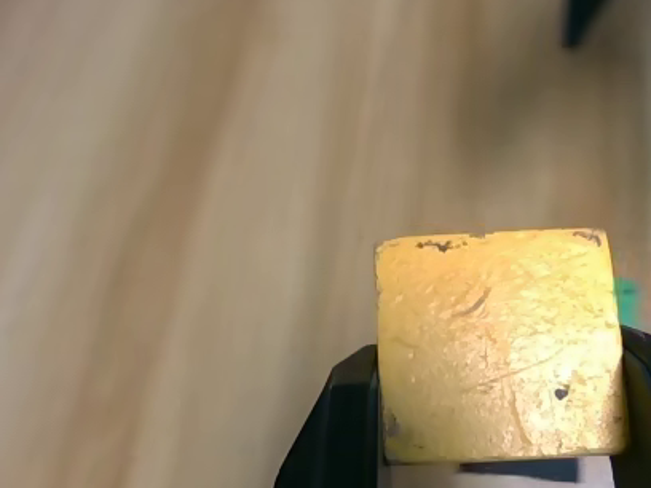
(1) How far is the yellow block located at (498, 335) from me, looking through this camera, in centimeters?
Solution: 10.5 centimeters.
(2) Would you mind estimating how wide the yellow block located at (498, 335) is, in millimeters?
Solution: 40 millimeters.
